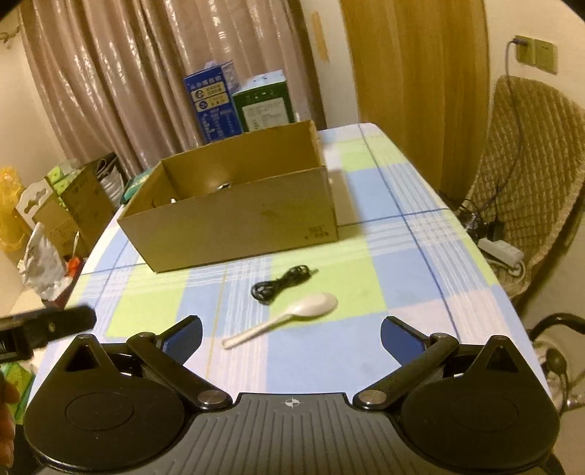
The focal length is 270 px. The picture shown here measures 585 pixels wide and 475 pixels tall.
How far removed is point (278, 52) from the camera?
1192mm

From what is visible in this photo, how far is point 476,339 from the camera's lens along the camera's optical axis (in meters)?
0.244

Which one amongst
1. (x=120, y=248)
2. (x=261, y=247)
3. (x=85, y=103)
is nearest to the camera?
(x=261, y=247)

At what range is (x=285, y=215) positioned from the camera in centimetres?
37.6

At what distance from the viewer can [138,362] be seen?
0.240 feet

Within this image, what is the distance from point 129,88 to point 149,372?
5.838 feet

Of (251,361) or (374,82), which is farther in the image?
(374,82)

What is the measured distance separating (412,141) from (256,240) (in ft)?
2.237

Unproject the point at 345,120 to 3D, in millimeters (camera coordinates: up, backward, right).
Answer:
(493, -942, 207)

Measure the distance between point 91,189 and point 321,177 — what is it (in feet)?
4.630

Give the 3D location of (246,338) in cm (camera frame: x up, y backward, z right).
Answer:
(-10.9, -32.4, -5.4)

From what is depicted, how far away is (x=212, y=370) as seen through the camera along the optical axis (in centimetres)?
29.8

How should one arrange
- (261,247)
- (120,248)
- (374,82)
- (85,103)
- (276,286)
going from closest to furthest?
(276,286) → (261,247) → (120,248) → (374,82) → (85,103)

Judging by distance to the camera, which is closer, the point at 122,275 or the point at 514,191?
the point at 122,275

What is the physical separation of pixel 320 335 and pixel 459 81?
2.904 feet

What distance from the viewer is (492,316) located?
25.5 cm

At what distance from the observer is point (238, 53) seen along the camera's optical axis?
46.70 inches

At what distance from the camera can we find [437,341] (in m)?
0.080

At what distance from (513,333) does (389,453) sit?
1.031ft

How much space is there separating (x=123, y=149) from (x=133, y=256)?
52.44 inches

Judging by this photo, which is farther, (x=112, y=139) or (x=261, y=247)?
(x=112, y=139)

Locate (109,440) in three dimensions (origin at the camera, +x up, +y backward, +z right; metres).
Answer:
(-0.038, -0.035, -0.036)

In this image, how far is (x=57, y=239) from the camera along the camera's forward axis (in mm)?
985
